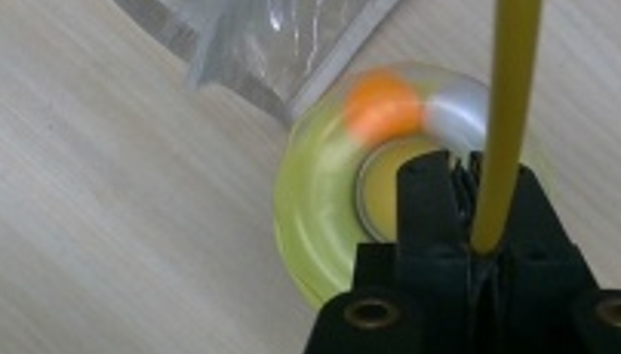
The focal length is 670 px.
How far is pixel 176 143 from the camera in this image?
33.8cm

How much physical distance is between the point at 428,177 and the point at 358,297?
4.2 cm

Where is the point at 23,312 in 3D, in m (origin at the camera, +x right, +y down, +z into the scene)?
(-0.137, 0.065, 0.346)

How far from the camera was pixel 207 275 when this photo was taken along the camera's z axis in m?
0.34

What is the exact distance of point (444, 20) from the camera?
0.33 metres

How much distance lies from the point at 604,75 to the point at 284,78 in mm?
162

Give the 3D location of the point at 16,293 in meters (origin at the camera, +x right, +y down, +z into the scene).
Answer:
(-0.140, 0.056, 0.345)

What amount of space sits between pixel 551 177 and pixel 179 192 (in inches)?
7.32

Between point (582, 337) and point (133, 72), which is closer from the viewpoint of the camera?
point (582, 337)

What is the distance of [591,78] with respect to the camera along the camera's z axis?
325mm

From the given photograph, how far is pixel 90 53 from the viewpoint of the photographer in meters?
0.34

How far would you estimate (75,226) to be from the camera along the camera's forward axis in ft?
1.12

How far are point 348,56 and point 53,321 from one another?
7.59 inches

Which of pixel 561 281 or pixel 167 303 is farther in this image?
pixel 167 303

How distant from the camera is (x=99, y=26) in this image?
33.8 centimetres

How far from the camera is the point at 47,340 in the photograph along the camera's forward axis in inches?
13.60
